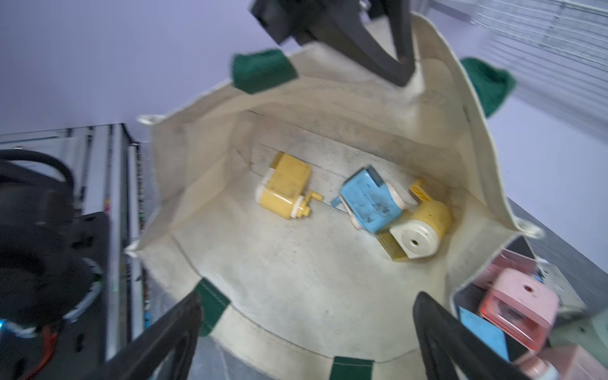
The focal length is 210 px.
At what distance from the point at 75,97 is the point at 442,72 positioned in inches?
21.86

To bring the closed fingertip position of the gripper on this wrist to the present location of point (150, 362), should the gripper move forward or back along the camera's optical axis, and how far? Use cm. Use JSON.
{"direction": "back", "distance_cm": 2.9}

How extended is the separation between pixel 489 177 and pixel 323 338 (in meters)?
0.21

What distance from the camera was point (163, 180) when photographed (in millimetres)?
181

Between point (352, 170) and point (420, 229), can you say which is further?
point (352, 170)

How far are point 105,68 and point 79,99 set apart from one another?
74mm

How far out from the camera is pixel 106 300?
0.23 meters

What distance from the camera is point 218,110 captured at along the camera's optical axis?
0.591 feet

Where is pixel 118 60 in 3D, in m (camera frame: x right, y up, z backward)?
(-0.321, 0.202, -0.368)

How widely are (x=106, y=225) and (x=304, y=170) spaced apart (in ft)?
0.92

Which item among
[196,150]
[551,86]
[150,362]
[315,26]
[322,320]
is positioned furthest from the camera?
[551,86]

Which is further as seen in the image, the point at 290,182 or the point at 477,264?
the point at 290,182

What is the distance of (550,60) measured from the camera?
41.5 cm

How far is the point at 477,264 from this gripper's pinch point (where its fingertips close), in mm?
125

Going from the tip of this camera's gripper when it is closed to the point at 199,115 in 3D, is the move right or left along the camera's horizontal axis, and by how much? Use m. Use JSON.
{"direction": "left", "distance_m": 0.086}

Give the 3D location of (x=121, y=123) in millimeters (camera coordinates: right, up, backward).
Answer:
(-370, 116, -428)

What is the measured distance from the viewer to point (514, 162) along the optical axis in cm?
49.0

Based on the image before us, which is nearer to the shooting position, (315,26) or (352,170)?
(315,26)

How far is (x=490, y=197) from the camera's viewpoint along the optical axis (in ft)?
0.49

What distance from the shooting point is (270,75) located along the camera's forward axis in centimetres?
14.8

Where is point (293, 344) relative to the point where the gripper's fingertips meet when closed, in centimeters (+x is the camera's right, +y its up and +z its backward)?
(-1.2, -10.6, -13.0)

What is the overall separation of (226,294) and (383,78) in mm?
249

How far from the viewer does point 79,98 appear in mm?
378

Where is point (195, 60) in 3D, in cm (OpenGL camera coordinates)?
(-21.1, 22.6, -41.2)

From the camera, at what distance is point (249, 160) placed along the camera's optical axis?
0.37m

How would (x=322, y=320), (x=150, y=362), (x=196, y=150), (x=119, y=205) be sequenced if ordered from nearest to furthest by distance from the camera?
(x=150, y=362) < (x=196, y=150) < (x=322, y=320) < (x=119, y=205)

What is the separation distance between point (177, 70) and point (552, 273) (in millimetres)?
692
